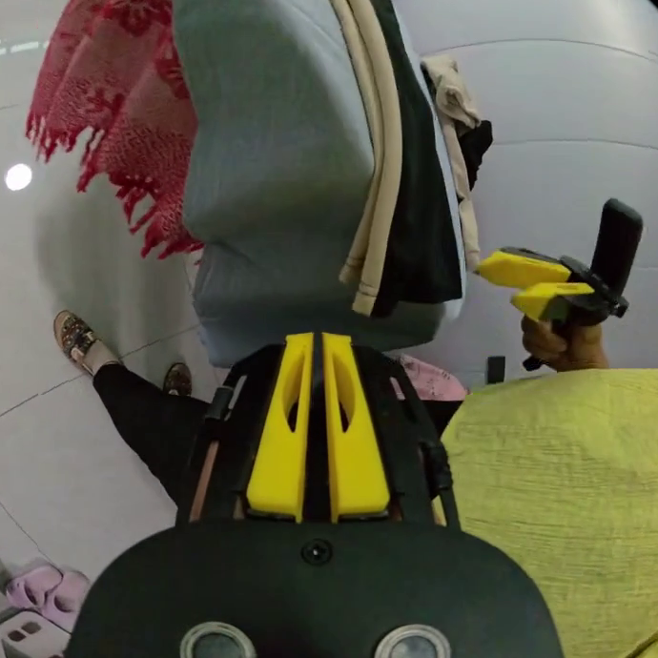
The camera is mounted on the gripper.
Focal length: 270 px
In this image, the depth of the spot at pixel (392, 113) is roughly 175mm.
From the viewpoint of this photo, the spot at pixel (250, 277) is 348mm away.
The spot at pixel (83, 345) appears at a camera distance of 539mm.
The distance of the spot at pixel (250, 277) from the spot at pixel (352, 223) is about 173mm.
The image puts the spot at pixel (330, 313) at a depth of 386mm.
Measured from the camera, the spot at pixel (352, 223) is 233mm away.
The spot at pixel (178, 263) appears at a camera distance of 849mm.
The estimated distance from the spot at pixel (178, 263) to the spot at pixel (392, 113) is 893mm.
